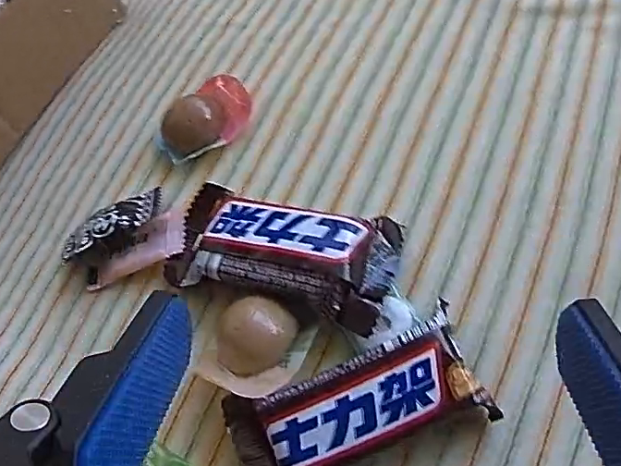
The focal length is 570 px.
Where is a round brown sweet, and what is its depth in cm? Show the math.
Position in the image: (254, 335)
Endpoints: (221, 317), (285, 355)
Apparent size = sqrt((285 - 221)^2 + (355 - 317)^2) = 74 px
True size: about 2.3 cm
Distance from the camera = focal length * true size / apparent size = 570 * 2.3 / 74 = 17.7 cm
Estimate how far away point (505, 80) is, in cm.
22.2
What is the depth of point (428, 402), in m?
0.143
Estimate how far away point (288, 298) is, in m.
0.176
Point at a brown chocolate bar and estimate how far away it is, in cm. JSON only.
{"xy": [321, 423], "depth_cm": 14.4}
